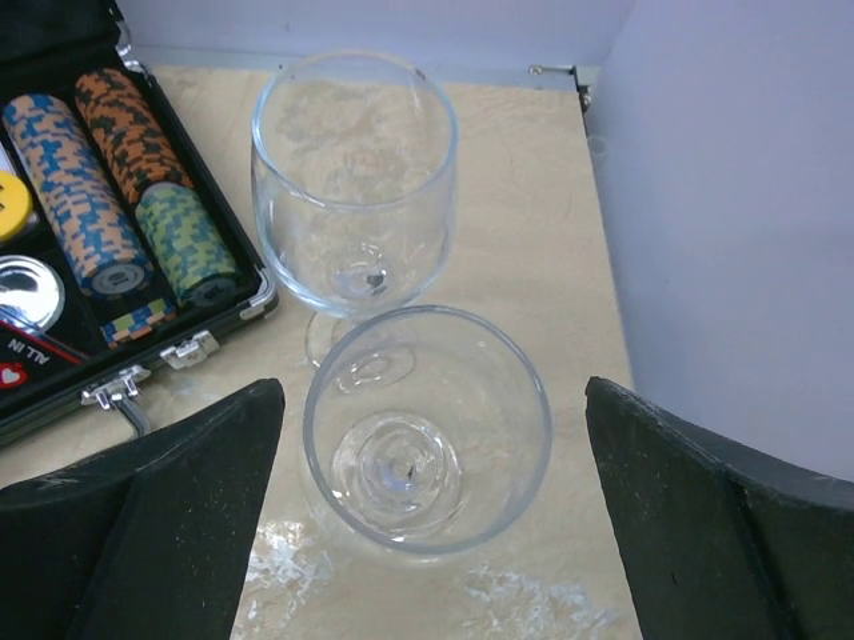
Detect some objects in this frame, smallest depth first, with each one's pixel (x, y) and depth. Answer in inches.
- black poker chip case: [123, 259], 11.6 in
- yellow dealer button: [16, 204], 12.2 in
- clear wine glass: [427, 430], 12.7 in

